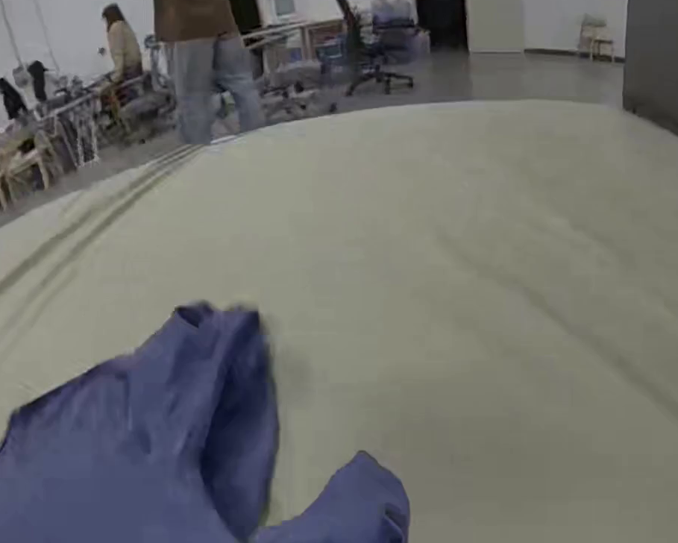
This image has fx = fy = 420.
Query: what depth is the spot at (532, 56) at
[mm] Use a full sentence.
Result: The camera is separated from the spot at (532, 56) by 5599 mm.
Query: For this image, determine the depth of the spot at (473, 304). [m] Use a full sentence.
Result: The estimated depth of the spot at (473, 304) from the camera is 0.336 m.
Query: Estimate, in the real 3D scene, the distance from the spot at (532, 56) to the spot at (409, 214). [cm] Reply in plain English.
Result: Straight-line distance, the spot at (532, 56) to the spot at (409, 214): 668.2 cm.
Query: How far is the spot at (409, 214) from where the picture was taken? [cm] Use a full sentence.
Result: The estimated depth of the spot at (409, 214) from the camera is 48.6 cm.
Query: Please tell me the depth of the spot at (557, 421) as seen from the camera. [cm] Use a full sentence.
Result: The spot at (557, 421) lies at roughly 22.9 cm from the camera.
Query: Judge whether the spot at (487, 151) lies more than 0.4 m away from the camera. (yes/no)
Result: Yes
